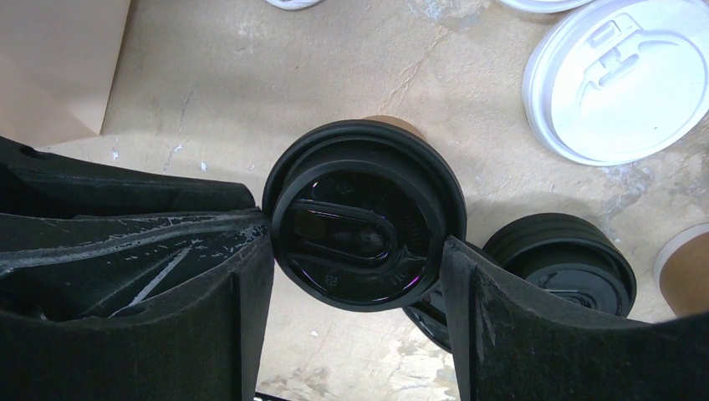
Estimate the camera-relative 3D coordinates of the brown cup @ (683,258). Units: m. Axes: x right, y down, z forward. 0.192, 0.031, 0.214
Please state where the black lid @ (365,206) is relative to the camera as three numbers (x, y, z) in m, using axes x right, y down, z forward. 0.002, 0.000, 0.141
